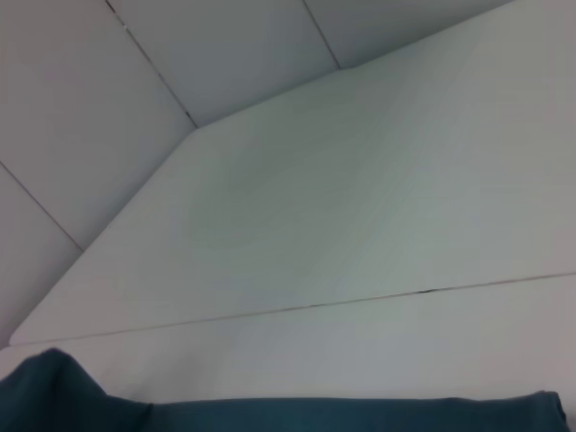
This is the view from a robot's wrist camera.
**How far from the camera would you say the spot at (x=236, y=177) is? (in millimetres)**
909 millimetres

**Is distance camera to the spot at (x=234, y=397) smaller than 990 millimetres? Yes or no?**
yes

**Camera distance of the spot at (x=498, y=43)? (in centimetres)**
76 centimetres

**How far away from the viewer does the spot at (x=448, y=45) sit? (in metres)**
0.85 metres

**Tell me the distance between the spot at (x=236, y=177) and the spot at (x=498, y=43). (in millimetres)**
415 millimetres

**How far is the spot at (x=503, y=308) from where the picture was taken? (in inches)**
16 inches

